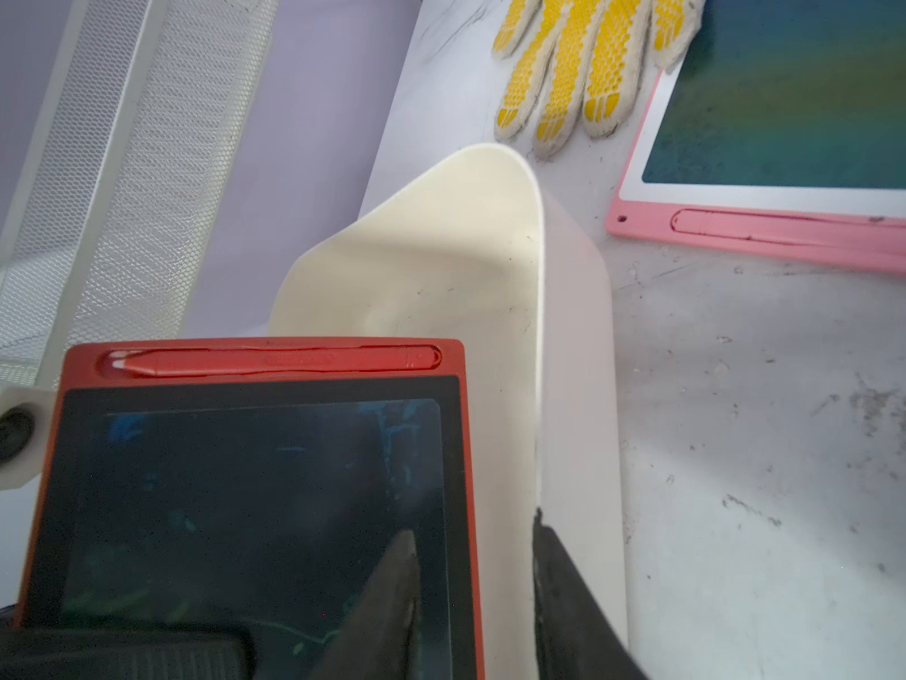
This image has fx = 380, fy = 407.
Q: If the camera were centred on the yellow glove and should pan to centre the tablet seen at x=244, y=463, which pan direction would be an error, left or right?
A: right
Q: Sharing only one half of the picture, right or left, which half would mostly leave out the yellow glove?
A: left
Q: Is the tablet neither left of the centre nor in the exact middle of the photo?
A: no
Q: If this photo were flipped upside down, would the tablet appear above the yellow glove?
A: yes
